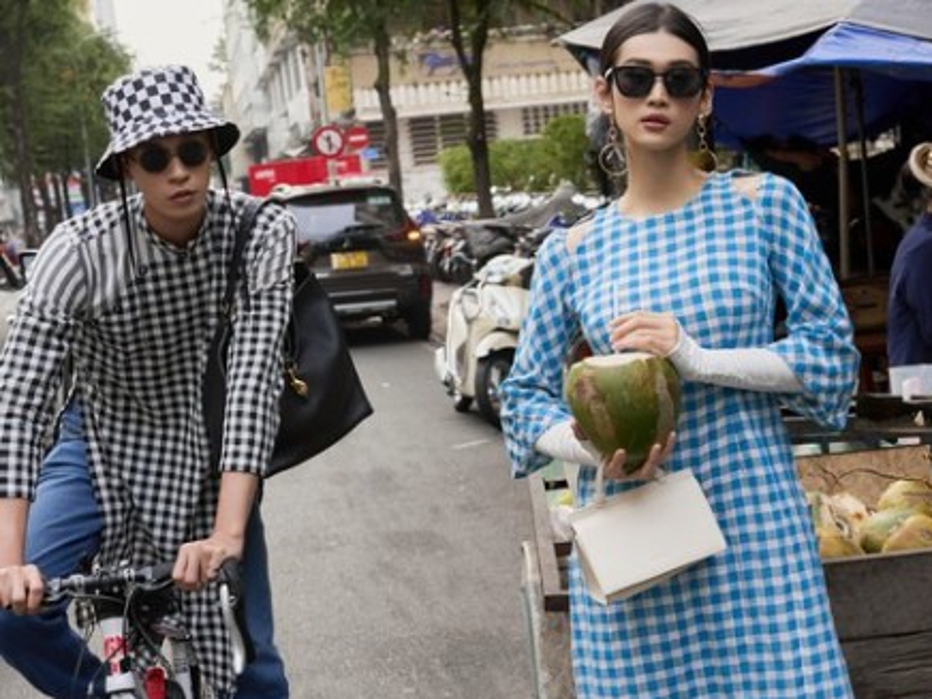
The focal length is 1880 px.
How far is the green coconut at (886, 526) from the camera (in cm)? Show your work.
Edges: (908, 508), (866, 553)
Physical size: about 14.4 cm
Size in pixels = sqrt((908 - 866)^2 + (553 - 508)^2) = 62 px
Distance from the camera = focal length * physical size / size in pixels = 1880 * 14.4 / 62 = 436.6 cm
